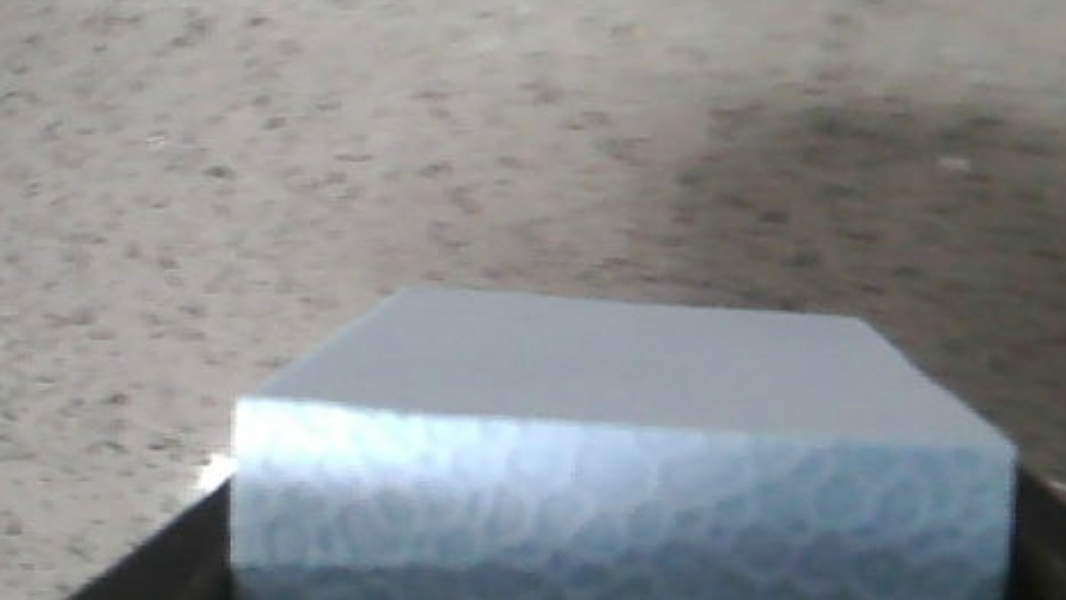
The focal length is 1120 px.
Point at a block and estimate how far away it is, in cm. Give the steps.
Position in the image: (537, 525)
Endpoints: (233, 522), (1010, 522)
Apparent size = 1010 - 233 = 777 px
Actual size ≈ 5.9 cm
Distance = focal length × actual size / apparent size = 1120 × 5.9 / 777 = 8.5 cm
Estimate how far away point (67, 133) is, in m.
0.231
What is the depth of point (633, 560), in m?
0.088
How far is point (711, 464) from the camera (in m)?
0.087
